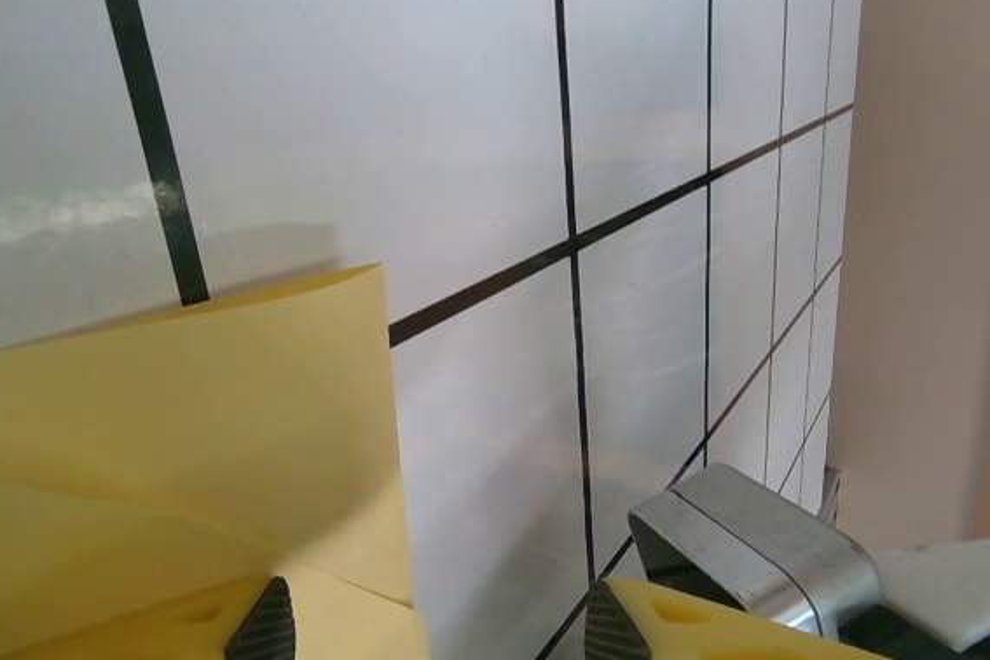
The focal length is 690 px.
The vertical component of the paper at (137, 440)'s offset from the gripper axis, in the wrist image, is 1.1 in up.
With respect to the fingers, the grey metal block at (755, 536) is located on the right.
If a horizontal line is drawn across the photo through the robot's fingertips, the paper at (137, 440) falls above it.
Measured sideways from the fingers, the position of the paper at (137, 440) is 1.4 in to the left.
